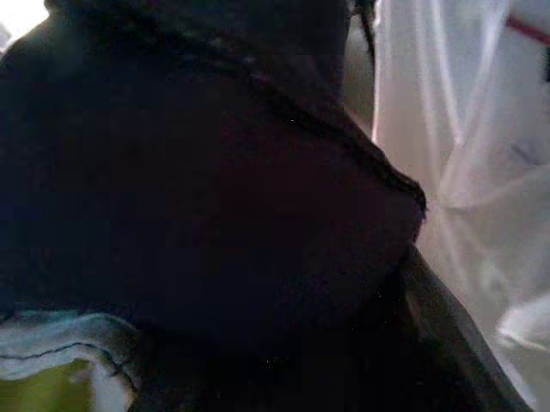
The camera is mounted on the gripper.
The z-distance from the camera to the point at (61, 354) is 7.1 centimetres.
The point at (123, 361) and the point at (99, 323) sit about 0.9 centimetres from each other.
The vector from the point at (249, 348) to the point at (117, 360) has a length of 2.7 centimetres.
distance from the point at (180, 360) to the point at (61, 354) is roughly 2.9 centimetres
The range from the camera to the point at (249, 348) is 6.2 centimetres.
The point at (166, 364) lies at roughly 6.1 centimetres from the camera.
